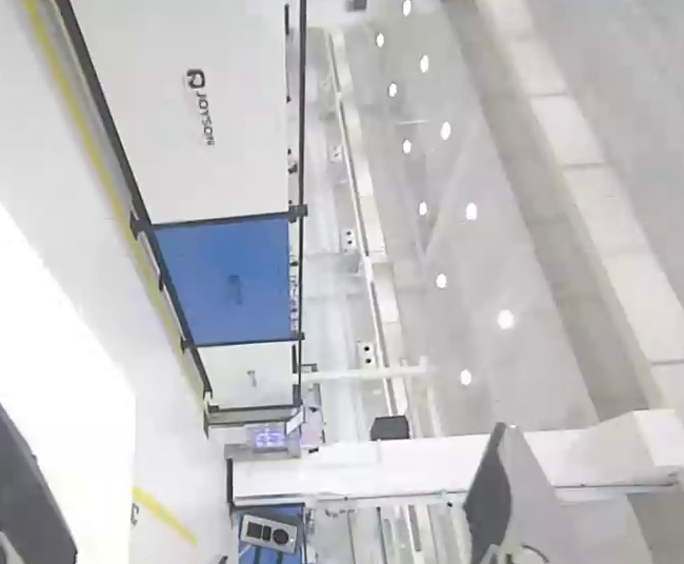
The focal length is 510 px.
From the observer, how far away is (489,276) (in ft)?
16.94

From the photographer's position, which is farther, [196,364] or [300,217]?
[196,364]

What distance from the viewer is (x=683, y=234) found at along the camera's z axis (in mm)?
3484

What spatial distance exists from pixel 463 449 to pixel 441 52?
171.25 inches

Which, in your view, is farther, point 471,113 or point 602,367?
point 471,113

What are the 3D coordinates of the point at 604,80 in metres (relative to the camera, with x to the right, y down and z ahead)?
(1.785, -1.340, 4.135)

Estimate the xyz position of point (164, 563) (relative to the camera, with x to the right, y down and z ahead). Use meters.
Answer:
(-0.998, 1.594, 2.324)

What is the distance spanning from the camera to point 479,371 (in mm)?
5023

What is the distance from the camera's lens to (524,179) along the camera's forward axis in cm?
475.7

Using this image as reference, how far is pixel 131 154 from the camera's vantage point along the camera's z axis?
2.29 metres

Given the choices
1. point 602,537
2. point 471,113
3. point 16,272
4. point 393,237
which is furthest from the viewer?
point 393,237

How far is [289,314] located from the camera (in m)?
3.15

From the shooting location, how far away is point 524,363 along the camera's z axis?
4.58 m

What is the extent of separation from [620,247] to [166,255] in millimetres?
2973

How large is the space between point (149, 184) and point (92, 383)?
1958 mm

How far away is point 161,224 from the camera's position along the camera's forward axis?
8.418 ft

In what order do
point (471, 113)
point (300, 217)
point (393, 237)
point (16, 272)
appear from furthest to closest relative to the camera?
1. point (393, 237)
2. point (471, 113)
3. point (300, 217)
4. point (16, 272)

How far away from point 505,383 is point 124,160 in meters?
3.90

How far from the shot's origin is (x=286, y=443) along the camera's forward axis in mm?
4149

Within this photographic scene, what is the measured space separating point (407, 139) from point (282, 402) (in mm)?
4089

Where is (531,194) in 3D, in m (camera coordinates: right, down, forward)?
(1.564, -0.679, 4.679)

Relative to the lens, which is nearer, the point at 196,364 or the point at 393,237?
the point at 196,364

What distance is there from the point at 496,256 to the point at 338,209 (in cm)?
210.1
